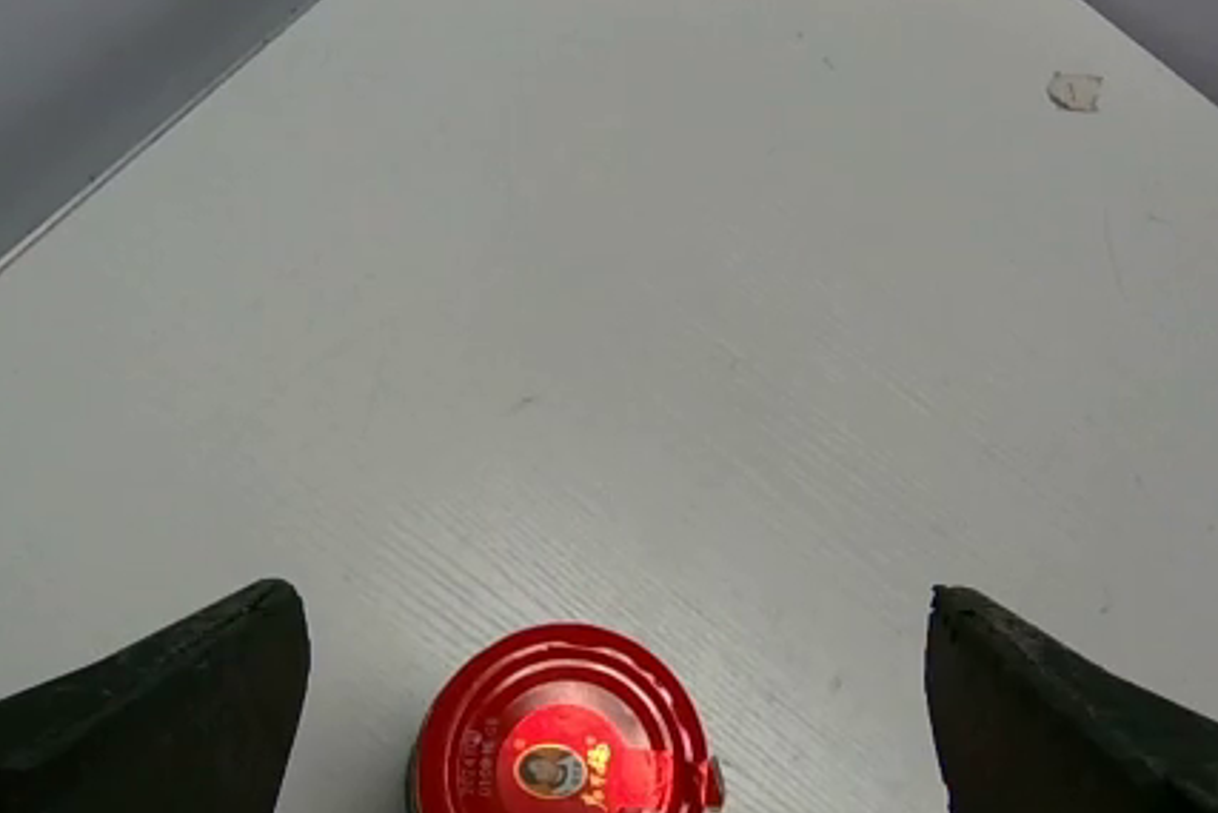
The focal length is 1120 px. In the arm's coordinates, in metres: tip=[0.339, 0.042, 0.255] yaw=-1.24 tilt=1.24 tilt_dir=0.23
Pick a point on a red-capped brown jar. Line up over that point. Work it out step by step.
Red-capped brown jar: pixel (563, 783)
Spot straight below the gripper: (497, 715)
Offset right in the image ≈ 0.015 m
Offset up in the image ≈ -0.015 m
Image right, in the arm's axes = (cos(yaw), sin(yaw)) = (cos(-1.24), sin(-1.24)) = (0.325, -0.946)
Image up, in the arm's axes = (-sin(yaw), cos(yaw)) = (0.946, 0.325)
Move = offset right × image right + offset up × image up = 0.015 × (0.325, -0.946) + (-0.015) × (0.946, 0.325) = (-0.009, -0.019) m
New position = tip + move = (0.339, 0.042) + (-0.009, -0.019) = (0.330, 0.023) m
Distance to move = √((-0.009)² + (-0.019)²) = 0.021 m
Lined up to begin with (within 0.02 m)? 0.021 ≥ 0.02, so no
